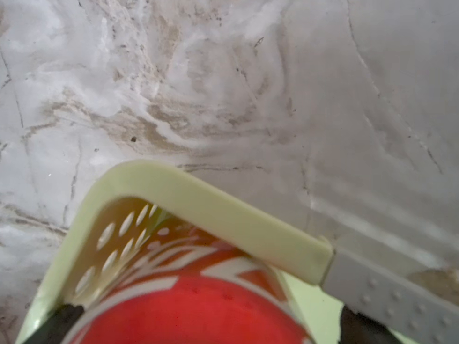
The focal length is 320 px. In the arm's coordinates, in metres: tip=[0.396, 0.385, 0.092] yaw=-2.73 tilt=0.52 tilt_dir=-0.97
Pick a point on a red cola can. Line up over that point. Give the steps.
Red cola can: pixel (193, 343)
Where the gripper would land: (230, 250)
Error right in the picture ≈ 0.000 m
Error up in the picture ≈ 0.015 m (measured parallel to the ground, though from here the point appears below the landing spot)
Picture right, in the arm's axes = (cos(yaw), sin(yaw)) = (cos(-2.73), sin(-2.73)) = (-0.916, -0.400)
Picture up, in the arm's axes = (-sin(yaw), cos(yaw)) = (0.400, -0.916)
Move = error right · picture right + error up · picture up = 0.000 · (-0.916, -0.400) + 0.015 · (0.400, -0.916) = (0.006, -0.014) m
New position = tip + move = (0.396, 0.385) + (0.006, -0.014) = (0.402, 0.371) m
Distance to move = √(0.006² + (-0.014)²) = 0.015 m
Already lined up (within 0.02 m)? 0.015 < 0.02, so yes
